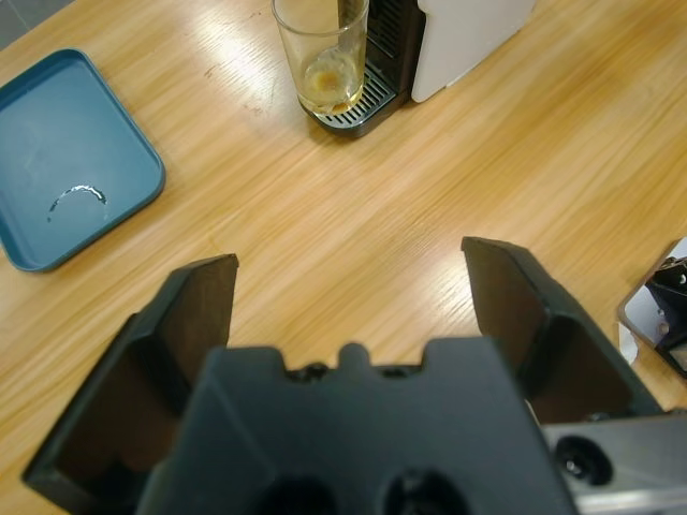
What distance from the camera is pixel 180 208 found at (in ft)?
1.028

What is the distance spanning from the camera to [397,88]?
0.999ft

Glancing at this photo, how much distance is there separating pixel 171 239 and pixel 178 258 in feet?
0.068

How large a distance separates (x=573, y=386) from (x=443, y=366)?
43mm

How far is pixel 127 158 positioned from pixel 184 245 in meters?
0.117

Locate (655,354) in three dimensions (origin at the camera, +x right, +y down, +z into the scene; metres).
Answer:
(0.269, 0.067, 0.276)

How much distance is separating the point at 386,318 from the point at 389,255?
59 mm

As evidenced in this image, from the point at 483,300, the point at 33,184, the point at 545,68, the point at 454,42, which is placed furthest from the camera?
the point at 545,68

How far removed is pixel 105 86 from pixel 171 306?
396 millimetres

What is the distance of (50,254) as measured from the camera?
30.2 centimetres

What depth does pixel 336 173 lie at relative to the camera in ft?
1.053

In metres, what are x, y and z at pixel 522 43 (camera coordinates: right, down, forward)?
(0.194, -0.267, 0.357)

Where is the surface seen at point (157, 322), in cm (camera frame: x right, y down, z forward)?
(-4.6, 1.0, 7.6)

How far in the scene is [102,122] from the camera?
335mm

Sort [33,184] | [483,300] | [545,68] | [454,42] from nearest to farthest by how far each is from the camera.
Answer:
[483,300]
[454,42]
[33,184]
[545,68]

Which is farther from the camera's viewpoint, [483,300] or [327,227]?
[327,227]

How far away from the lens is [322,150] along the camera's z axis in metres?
0.327

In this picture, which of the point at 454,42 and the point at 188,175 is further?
the point at 188,175

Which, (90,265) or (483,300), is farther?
(90,265)

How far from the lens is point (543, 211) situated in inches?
12.15

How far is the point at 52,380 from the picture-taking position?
277 mm

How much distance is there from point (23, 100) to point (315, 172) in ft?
1.152

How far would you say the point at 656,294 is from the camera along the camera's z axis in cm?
27.9
